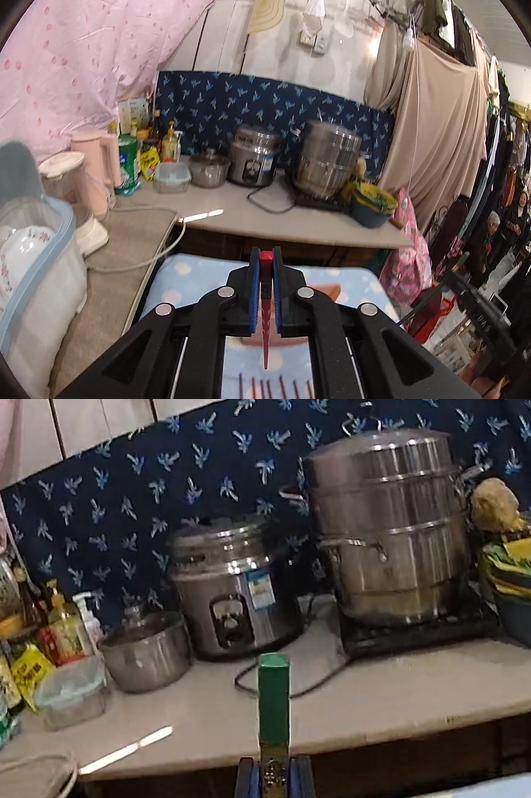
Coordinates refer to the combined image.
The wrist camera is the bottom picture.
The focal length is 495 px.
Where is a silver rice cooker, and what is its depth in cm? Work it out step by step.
Position in the image: (238, 591)
Edge pixels: (180, 604), (273, 574)
Apparent size = √((273 - 180)² + (604 - 574)²) = 98 px
Physical size ≈ 19.5 cm
Distance = focal length × physical size / apparent size = 495 × 19.5 / 98 = 98.5 cm
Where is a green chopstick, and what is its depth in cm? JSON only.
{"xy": [274, 755], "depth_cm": 11.2}
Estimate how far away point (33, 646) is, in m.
1.021
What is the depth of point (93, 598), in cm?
127.0
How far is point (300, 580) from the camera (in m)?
1.227
